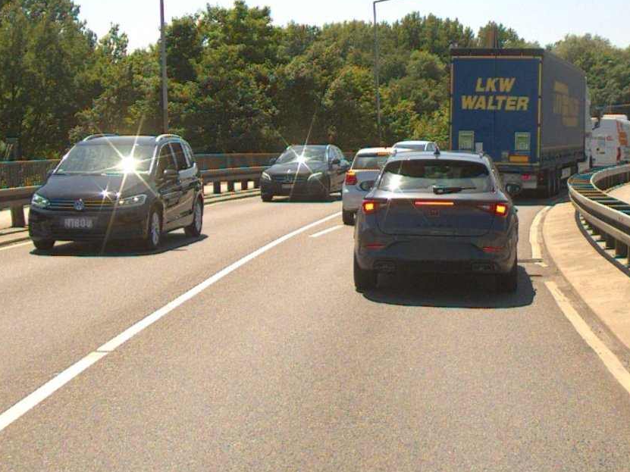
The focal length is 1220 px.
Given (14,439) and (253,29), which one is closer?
(14,439)

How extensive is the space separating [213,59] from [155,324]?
5083 cm

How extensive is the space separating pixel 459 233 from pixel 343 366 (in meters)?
3.50

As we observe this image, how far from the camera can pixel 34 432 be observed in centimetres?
675

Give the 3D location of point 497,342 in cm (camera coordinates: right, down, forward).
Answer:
(145, 81, 977)

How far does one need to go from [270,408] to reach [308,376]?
1035 mm

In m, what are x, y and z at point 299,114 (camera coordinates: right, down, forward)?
(-0.80, -5.82, 61.27)

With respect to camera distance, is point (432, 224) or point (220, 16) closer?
point (432, 224)

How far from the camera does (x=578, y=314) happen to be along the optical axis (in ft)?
36.2

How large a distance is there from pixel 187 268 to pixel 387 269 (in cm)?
405

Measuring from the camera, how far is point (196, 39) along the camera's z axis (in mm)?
64785

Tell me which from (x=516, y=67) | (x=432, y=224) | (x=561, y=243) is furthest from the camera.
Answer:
(x=516, y=67)

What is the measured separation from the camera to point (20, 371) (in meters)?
8.51

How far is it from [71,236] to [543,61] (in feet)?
60.7

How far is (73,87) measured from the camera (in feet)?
236

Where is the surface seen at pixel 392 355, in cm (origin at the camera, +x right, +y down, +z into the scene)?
(57, 84, 906)

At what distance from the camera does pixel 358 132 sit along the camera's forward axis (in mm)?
63122

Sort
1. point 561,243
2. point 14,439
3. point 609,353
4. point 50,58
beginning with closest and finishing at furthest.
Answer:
point 14,439 < point 609,353 < point 561,243 < point 50,58

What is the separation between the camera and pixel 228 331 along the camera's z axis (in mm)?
10261

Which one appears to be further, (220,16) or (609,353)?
(220,16)

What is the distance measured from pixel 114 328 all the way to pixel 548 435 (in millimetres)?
4955

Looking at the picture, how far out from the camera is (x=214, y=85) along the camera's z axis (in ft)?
199

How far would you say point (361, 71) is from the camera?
66.3 meters
